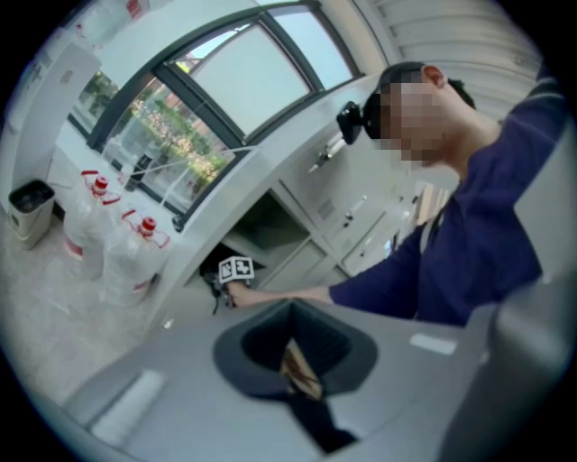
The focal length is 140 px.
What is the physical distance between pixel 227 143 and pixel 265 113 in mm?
356

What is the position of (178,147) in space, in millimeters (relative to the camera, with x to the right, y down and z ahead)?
(-720, -539, 644)

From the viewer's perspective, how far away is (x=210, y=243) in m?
0.321

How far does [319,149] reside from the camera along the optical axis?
0.340m

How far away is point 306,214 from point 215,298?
1.366 ft

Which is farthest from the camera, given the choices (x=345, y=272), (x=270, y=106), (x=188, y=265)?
(x=270, y=106)

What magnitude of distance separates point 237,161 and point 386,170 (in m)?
0.869

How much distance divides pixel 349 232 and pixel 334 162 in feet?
1.113

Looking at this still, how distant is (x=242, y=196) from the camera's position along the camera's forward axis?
1.072ft

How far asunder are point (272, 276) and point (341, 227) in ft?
1.119

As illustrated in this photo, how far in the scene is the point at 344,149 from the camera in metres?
0.377

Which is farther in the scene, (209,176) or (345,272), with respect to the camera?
(209,176)

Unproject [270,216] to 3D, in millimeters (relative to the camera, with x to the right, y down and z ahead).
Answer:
(-107, -84, 745)

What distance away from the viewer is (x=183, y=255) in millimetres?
389

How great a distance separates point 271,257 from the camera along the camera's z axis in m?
0.545

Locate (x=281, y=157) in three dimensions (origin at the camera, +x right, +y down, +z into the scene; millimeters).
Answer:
(-22, -193, 330)

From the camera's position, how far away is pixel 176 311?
0.338 metres

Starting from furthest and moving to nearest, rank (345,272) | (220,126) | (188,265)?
1. (220,126)
2. (345,272)
3. (188,265)

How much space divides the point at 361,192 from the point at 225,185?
0.607 meters

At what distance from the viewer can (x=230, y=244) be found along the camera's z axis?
1.356ft

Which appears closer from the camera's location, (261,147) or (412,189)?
(261,147)

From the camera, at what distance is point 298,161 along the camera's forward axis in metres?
0.330

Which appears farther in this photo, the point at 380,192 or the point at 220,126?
the point at 220,126
